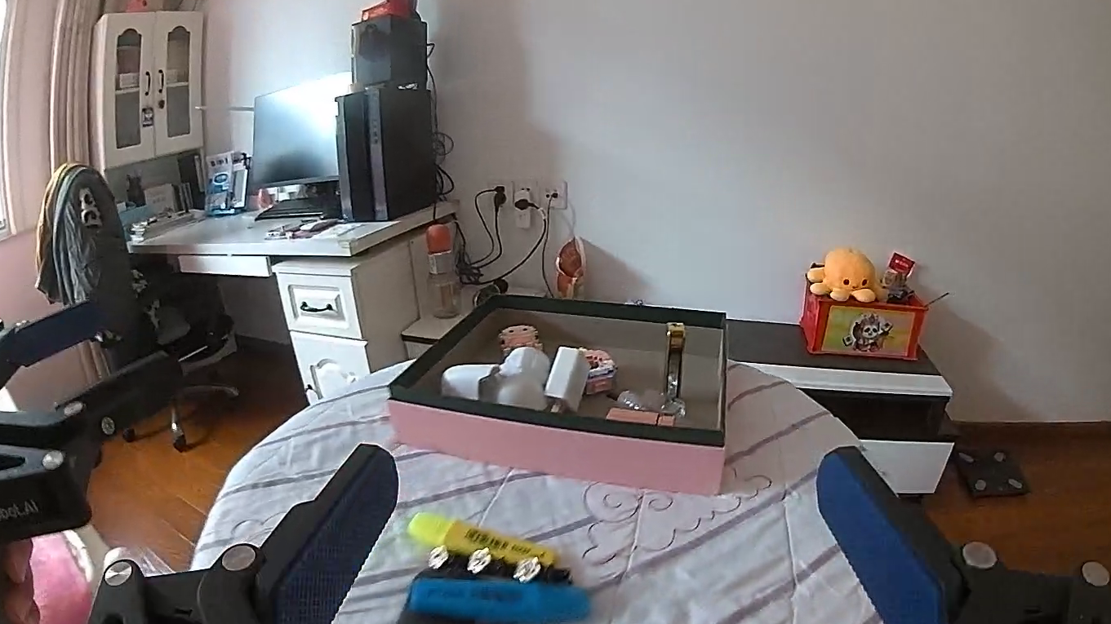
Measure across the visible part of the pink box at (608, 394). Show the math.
Real span ≈ 30.3 cm
Edge pixels: (402, 375), (725, 405)
Apparent span = sqrt((725 - 402)^2 + (405 - 375)^2) = 324 px
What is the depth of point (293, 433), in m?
0.409
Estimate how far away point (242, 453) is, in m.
1.368
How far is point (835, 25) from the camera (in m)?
1.151
